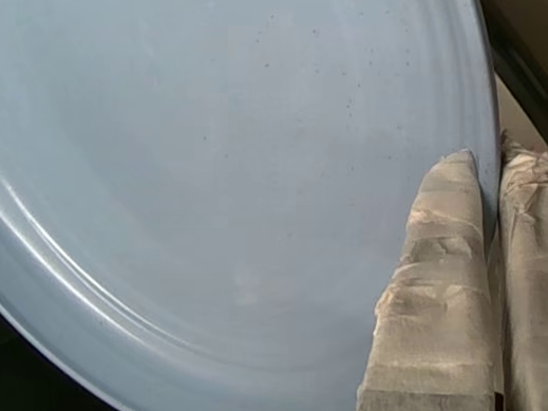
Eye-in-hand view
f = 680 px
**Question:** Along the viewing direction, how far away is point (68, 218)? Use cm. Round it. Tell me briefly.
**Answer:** Looks like 24 cm.

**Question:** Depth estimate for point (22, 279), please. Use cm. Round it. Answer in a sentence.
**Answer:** It's about 24 cm away.

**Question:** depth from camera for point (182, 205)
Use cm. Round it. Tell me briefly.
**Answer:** 21 cm or so.

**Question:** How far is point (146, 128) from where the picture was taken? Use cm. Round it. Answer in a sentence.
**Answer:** It's roughly 21 cm from the lens.

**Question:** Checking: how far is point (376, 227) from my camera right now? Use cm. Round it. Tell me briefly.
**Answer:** Estimated at 17 cm.

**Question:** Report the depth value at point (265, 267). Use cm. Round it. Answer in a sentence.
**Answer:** It's 21 cm away.

